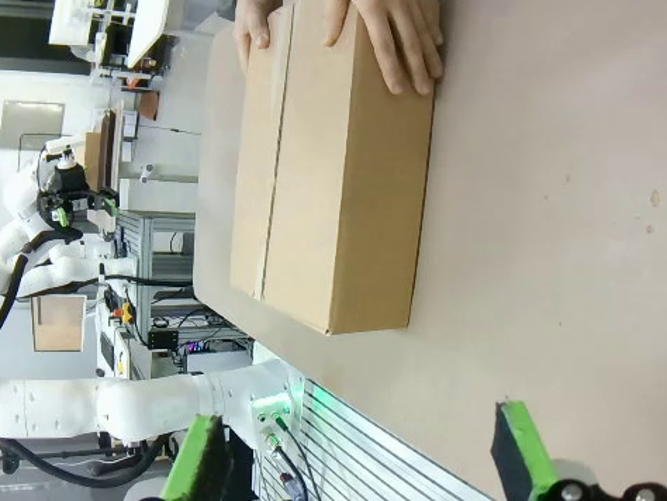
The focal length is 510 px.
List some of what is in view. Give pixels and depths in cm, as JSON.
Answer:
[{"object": "box", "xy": [337, 166], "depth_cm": 46.5}]

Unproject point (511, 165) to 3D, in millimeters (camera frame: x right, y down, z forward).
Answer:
(153, -75, 420)

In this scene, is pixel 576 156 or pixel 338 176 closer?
pixel 576 156

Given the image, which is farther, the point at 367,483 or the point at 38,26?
the point at 38,26

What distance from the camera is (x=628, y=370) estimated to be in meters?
0.323

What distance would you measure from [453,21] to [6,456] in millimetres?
2472

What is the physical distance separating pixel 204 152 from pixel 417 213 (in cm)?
68.8

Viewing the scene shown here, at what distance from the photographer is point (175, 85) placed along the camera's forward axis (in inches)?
171.19

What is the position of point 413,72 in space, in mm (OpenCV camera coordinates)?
(75, -169, 461)

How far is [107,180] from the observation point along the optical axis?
222.2 centimetres

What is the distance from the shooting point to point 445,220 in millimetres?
489

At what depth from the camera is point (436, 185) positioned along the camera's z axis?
0.499m

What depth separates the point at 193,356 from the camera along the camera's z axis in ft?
8.469

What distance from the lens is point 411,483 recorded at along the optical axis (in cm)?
70.1

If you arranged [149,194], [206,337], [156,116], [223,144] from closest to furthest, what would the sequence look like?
1. [223,144]
2. [206,337]
3. [149,194]
4. [156,116]

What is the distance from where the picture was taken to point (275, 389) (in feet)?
3.283

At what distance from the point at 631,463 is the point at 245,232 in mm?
490

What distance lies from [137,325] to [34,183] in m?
1.473
